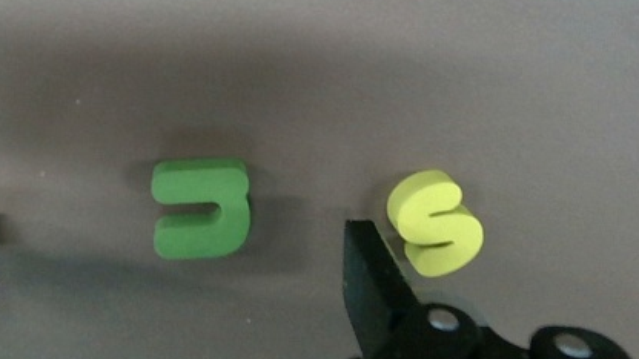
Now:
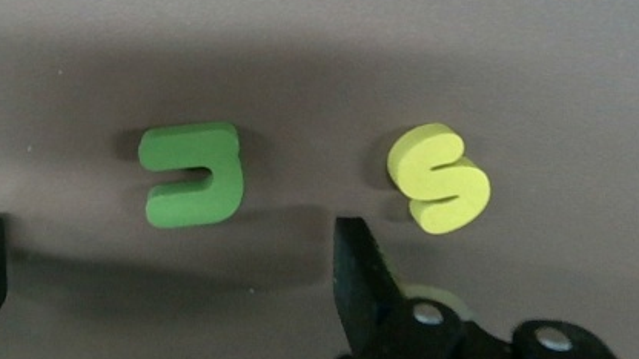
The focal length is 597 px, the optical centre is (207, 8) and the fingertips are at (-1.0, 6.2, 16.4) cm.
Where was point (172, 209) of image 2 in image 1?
[179, 241]
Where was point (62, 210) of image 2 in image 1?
[57, 213]
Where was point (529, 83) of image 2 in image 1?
[525, 137]
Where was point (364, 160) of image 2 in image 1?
[366, 201]
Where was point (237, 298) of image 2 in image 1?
[237, 325]
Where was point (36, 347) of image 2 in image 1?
[26, 347]
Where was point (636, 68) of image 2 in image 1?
[626, 128]
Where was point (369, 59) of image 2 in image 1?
[374, 80]
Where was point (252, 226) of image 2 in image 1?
[255, 259]
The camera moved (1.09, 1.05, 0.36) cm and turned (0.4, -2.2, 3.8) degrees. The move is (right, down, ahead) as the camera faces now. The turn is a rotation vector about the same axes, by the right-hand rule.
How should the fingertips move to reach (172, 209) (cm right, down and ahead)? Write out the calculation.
Match in image 1: (179, 241)
Lens distortion: small
Corrected for the turn = (179, 241) rotated by (-0.4, 2.2, -3.8) degrees = (218, 246)
Parallax in x = 218 - 172 = 46 px
Pixels from centre = 218 - 207 = 11 px
Depth = (focal length * move right - pixels from centre * move ahead) / parallax = (597 * 1.09 - 11 * 0.36) / 46 = (650.73 - 3.96) / 46 = 646.77 / 46 = 14.1 cm
Right of the camera = (x - centre x) * depth / focal length = (172 - 207) * 14.1 / 597 = -0.8 cm
Down from the camera = (y - centre y) * depth / focal length = (209 - 8) * 14.1 / 597 = 4.7 cm
From the fingertips = (right, down, depth) - fingertips = (-0.8, 4.7, 14.1) - (-1.0, 6.2, 16.4) = (0.2, -1.5, -2.3) cm
Between the fingers? maybe
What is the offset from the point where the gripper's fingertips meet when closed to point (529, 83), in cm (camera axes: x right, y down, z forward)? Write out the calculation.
Match in image 1: (525, 137)
Lens distortion: small
Corrected for the turn = (525, 137) rotated by (-0.4, 2.2, -3.8) degrees = (564, 122)
Parallax in y = 122 - 83 = 39 px
Pixels from centre = 122 - 8 = 114 px
Depth = (focal length * move down - pixels from centre * move ahead) / parallax = (597 * 1.05 - 114 * 0.36) / 39 = (626.85 - 41.04) / 39 = 585.81 / 39 = 15.0 cm
Right of the camera = (x - centre x) * depth / focal length = (529 - 207) * 15.0 / 597 = 8.1 cm
Down from the camera = (y - centre y) * depth / focal length = (83 - 8) * 15.0 / 597 = 1.9 cm
From the fingertips = (right, down, depth) - fingertips = (8.1, 1.9, 15.0) - (-1.0, 6.2, 16.4) = (9.1, -4.3, -1.4) cm
Between the fingers? no
